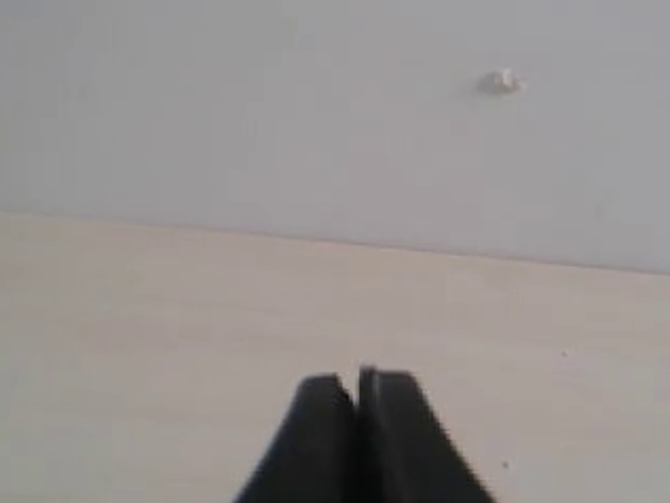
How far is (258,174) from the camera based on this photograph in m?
0.676

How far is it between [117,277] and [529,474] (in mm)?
268

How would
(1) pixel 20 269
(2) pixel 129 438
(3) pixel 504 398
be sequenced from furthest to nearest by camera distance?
(1) pixel 20 269
(3) pixel 504 398
(2) pixel 129 438

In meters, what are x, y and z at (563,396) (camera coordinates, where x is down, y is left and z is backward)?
(0.078, -0.124, -0.572)

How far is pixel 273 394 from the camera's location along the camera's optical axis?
53.8cm

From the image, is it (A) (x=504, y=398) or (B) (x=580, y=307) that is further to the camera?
(B) (x=580, y=307)

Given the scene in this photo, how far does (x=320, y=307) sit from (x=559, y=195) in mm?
188

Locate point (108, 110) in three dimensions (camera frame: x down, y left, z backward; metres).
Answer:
(-0.088, 0.142, -0.648)

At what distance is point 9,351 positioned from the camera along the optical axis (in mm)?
542

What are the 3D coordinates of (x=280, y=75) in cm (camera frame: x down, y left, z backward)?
(-11.0, 3.4, -64.2)

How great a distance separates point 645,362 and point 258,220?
260 mm

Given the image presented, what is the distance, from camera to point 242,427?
509mm

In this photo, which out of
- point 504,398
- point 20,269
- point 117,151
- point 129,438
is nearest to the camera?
point 129,438

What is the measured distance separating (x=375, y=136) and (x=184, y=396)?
225 mm

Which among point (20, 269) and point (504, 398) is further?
point (20, 269)

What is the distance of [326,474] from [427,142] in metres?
0.587

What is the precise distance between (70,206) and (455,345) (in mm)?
267

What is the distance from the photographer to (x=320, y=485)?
0.302 ft

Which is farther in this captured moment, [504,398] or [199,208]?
[199,208]

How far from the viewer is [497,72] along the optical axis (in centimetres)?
64.9

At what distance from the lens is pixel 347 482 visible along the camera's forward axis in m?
0.094

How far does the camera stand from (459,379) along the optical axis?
572mm

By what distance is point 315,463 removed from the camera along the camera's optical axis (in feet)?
0.312
